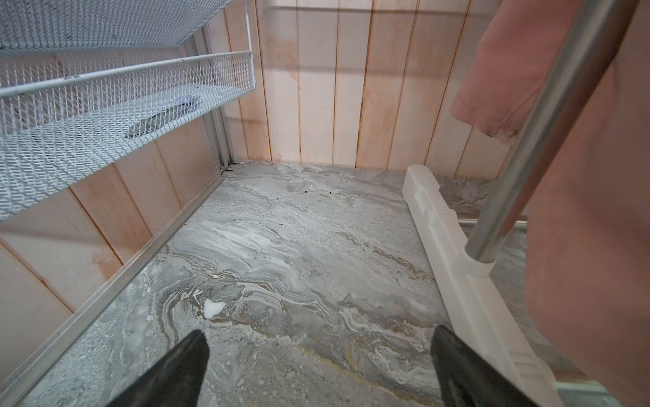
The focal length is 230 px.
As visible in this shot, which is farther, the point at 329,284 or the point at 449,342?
the point at 329,284

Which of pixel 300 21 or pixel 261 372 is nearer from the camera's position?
pixel 261 372

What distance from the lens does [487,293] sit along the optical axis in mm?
182

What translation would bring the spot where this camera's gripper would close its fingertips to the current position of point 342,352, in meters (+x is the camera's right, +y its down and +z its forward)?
(0.019, 0.061, 0.093)

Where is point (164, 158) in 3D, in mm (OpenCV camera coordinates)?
(-237, -71, 347)

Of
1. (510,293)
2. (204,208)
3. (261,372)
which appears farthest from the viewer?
(204,208)

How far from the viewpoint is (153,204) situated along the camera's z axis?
1.100 feet

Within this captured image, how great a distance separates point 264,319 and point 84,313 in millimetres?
174

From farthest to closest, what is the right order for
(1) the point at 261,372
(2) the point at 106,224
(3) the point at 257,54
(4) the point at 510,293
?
(3) the point at 257,54
(2) the point at 106,224
(4) the point at 510,293
(1) the point at 261,372

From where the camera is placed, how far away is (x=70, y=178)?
135 millimetres

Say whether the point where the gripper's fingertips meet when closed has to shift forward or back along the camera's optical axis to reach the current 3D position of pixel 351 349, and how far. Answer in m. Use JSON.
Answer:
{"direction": "forward", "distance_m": 0.094}

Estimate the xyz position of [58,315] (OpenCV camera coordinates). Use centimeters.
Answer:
(-27.0, 10.3, 23.4)

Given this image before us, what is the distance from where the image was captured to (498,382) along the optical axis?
6.5 centimetres

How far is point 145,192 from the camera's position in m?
0.325

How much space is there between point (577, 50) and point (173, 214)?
0.442 m

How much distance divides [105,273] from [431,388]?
14.39 inches

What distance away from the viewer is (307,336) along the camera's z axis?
0.650 feet

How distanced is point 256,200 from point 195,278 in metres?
0.143

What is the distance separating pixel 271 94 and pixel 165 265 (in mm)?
316

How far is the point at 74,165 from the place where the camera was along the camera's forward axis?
14.1 centimetres

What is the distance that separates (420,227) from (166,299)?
29.9 cm

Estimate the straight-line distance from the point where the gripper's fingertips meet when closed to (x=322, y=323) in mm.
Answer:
122

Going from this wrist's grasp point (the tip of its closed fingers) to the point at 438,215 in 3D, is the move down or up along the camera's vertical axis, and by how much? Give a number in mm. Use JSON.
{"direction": "up", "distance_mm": 43}

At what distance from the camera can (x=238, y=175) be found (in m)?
0.419

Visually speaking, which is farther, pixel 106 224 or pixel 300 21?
pixel 300 21

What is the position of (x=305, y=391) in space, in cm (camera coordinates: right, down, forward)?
(-1.0, 12.6, 16.8)

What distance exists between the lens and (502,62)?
0.204m
